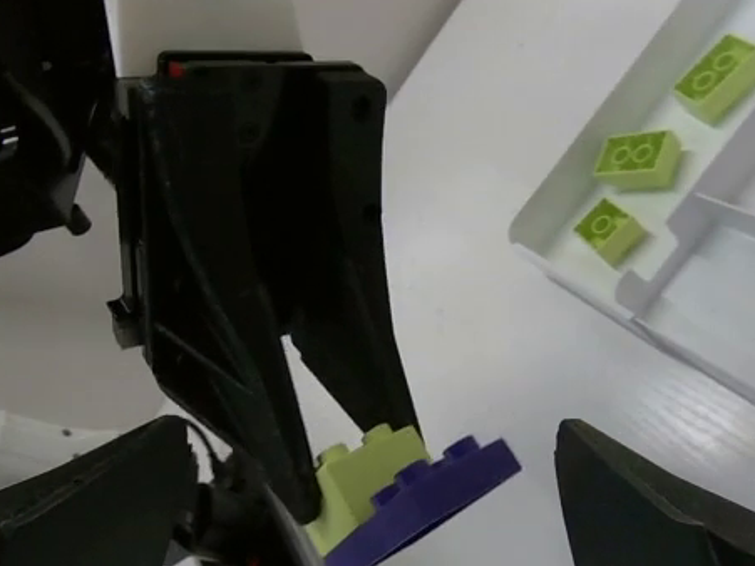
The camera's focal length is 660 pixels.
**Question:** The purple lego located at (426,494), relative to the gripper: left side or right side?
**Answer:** That's right.

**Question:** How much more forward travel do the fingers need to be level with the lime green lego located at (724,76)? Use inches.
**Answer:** 12.6 inches along the approach axis.

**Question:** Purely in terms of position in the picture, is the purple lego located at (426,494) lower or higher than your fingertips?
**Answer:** In the picture, the purple lego located at (426,494) appears lower than the fingertips.

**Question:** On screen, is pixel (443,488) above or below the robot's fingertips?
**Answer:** Pixel (443,488) appears below the robot's fingertips in the shot.

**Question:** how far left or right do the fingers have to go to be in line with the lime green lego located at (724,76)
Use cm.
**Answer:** Should be 21.3 centimetres to the right.

